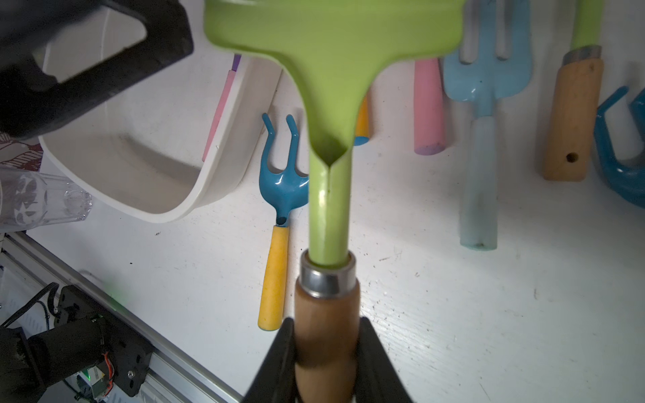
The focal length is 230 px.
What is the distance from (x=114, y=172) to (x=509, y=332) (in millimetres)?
457

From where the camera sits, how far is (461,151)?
0.202 meters

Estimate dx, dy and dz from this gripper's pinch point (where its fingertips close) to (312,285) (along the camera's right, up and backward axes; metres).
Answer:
(-0.003, 0.027, 0.029)

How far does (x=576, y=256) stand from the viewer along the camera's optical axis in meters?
0.178

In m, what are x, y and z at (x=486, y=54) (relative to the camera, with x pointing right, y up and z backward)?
(0.138, 0.113, -0.189)

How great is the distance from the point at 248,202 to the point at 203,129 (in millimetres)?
107

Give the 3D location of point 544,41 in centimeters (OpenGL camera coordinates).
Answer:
(18.3, 12.2, -18.5)

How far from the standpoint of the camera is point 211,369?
28.0 cm

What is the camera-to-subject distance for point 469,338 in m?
0.200

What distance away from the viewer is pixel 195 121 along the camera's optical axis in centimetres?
28.8

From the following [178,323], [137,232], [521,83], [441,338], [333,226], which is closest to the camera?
[333,226]

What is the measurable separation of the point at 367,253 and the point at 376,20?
197 mm

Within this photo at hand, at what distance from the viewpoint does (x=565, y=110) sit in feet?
0.542

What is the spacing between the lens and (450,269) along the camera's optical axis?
0.670 feet

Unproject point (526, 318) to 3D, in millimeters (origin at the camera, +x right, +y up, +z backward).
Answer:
(170, -92, -187)

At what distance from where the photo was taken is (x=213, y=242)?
0.925ft

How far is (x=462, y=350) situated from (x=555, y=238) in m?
0.116

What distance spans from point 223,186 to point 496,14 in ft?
0.940

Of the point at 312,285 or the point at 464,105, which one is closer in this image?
the point at 312,285

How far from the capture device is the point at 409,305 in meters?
0.214

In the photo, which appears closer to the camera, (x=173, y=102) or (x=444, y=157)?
(x=444, y=157)

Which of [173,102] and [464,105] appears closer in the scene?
[464,105]

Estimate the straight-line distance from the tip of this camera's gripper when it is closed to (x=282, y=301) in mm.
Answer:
160

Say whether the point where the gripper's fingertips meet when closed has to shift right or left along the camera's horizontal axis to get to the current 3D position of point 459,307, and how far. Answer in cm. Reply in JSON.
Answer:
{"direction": "right", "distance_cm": 12.3}

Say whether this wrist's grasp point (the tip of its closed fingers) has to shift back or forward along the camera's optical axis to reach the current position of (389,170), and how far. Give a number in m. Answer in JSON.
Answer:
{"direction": "forward", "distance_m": 0.125}

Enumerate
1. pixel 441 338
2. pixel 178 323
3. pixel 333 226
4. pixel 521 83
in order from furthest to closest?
pixel 178 323 > pixel 441 338 > pixel 521 83 > pixel 333 226

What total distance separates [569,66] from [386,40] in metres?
0.204
